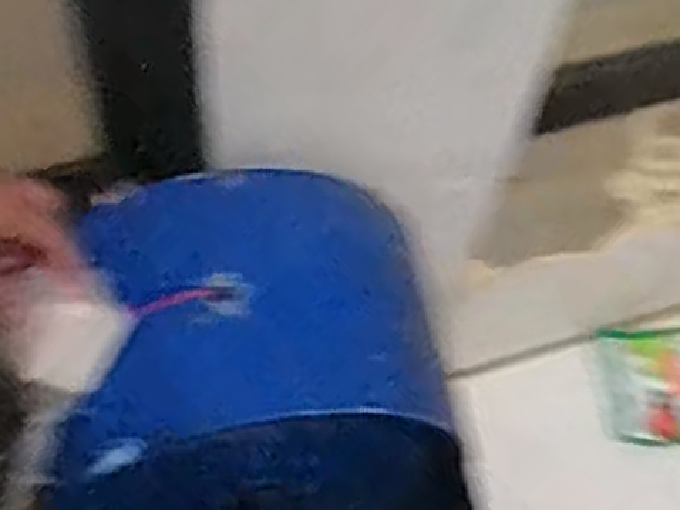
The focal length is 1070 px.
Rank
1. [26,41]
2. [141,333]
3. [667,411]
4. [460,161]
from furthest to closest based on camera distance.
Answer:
[667,411], [460,161], [26,41], [141,333]

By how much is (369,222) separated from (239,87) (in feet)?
0.41

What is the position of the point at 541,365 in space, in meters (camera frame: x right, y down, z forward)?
(0.247, 0.136, 1.320)

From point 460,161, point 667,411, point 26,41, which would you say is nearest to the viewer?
point 26,41

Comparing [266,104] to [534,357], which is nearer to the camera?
[266,104]

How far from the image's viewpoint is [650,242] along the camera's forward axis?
1252mm

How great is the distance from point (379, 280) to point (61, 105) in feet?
0.90

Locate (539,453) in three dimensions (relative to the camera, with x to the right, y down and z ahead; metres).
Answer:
(0.237, 0.235, 1.276)

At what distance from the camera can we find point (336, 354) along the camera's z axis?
680mm

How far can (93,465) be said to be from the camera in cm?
63.3

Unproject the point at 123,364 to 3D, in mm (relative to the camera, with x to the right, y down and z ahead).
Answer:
(-134, 68, 669)

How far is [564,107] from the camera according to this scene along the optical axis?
118.7 centimetres

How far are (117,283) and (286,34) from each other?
0.19m

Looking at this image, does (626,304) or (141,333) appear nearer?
(141,333)

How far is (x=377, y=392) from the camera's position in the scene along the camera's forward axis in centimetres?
68.4

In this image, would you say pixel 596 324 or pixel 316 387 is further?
pixel 596 324

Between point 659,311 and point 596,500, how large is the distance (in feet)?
0.85

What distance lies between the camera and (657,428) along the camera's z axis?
1.30 metres

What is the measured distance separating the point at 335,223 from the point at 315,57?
10.9cm

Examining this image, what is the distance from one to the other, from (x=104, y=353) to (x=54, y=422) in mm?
54

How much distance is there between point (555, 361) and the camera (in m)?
1.32

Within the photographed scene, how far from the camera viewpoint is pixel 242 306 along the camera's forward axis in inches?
26.50

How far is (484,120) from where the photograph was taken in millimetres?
807
